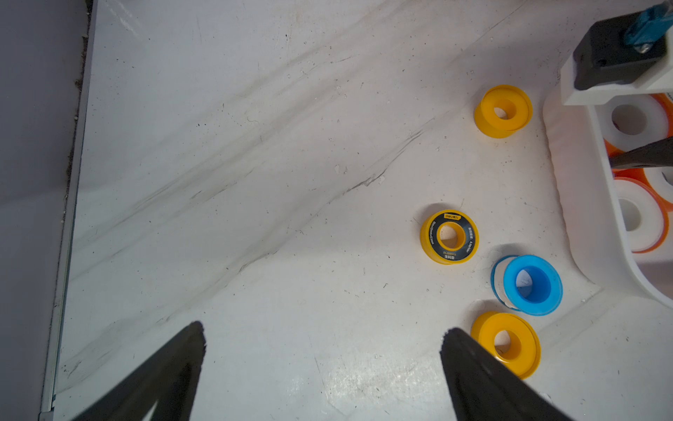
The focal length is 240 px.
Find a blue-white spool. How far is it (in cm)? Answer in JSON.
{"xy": [527, 285], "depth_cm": 25.0}
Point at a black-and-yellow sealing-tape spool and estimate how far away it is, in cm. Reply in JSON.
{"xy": [445, 255], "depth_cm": 24.6}
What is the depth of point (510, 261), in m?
0.25
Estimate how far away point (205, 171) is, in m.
0.31
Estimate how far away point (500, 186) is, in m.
0.27
